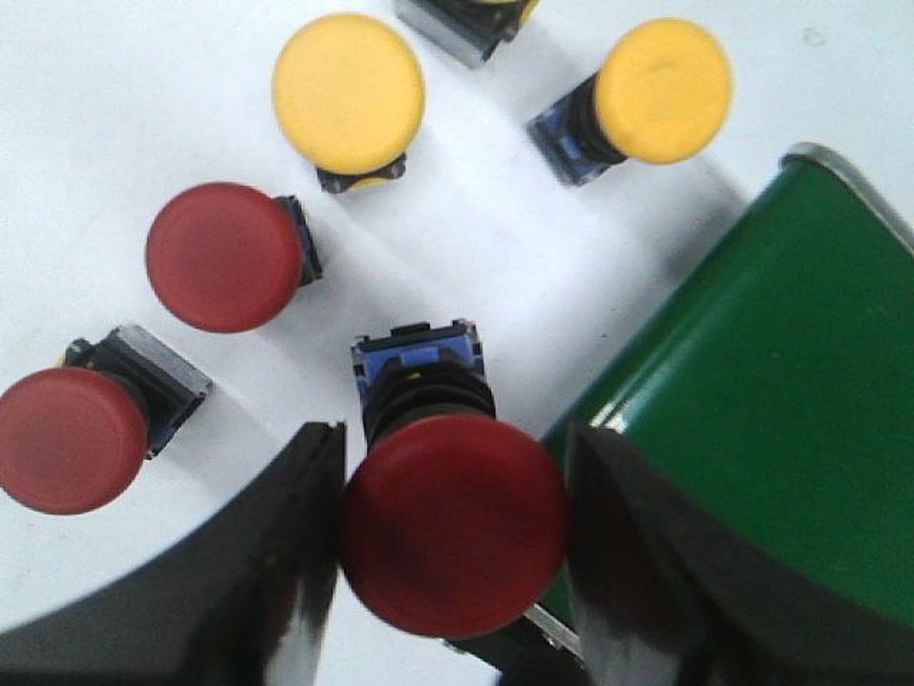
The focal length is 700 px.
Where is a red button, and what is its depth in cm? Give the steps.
Location: (454, 506)
Endpoints: (342, 526), (567, 526)
Size in the image = 567 − 342 = 225 px
Physical size ≈ 3.6 cm
Depth = focal length × physical size ÷ size in the image = 700 × 3.6 ÷ 225 = 11.2 cm
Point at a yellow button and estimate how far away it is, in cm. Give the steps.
Location: (347, 77)
Endpoints: (293, 37), (404, 148)
Size in the image = √((404 − 293)² + (148 − 37)²) = 157 px
Physical size ≈ 3.8 cm
Depth = focal length × physical size ÷ size in the image = 700 × 3.8 ÷ 157 = 16.9 cm
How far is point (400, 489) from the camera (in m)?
0.107
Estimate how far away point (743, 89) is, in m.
0.272
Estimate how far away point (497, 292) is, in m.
0.268
